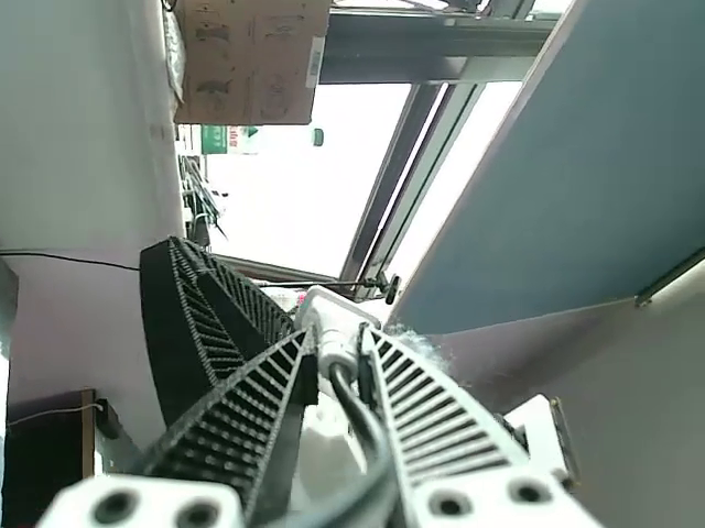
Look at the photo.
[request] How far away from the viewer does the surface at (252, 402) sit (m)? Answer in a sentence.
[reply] The surface at (252, 402) is at a depth of 0.099 meters.
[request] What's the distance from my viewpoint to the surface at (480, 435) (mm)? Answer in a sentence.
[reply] From the lens, the surface at (480, 435) is about 89 millimeters away.
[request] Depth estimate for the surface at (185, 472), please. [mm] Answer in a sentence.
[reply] Measured from the camera, the surface at (185, 472) is 82 millimeters away.
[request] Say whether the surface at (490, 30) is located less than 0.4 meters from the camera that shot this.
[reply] no
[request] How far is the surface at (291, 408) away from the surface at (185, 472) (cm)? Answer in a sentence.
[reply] A straight line from the surface at (291, 408) to the surface at (185, 472) would be 2.7 centimeters long.
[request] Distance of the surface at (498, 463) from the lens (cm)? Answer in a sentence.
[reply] The depth of the surface at (498, 463) is 8.2 centimeters.
